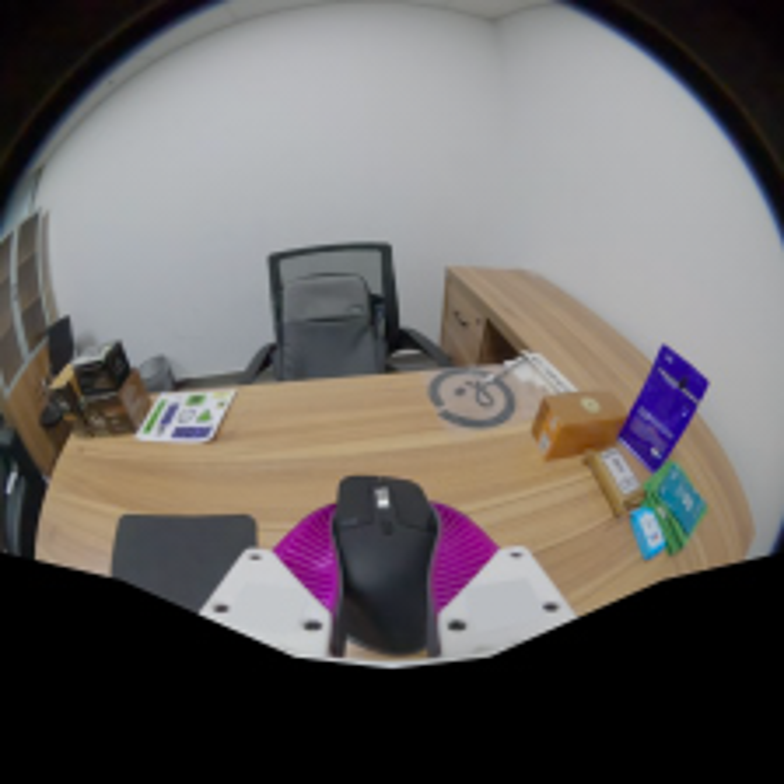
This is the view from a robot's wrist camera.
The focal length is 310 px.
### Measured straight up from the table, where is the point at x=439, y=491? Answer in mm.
0 mm

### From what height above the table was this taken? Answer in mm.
341 mm

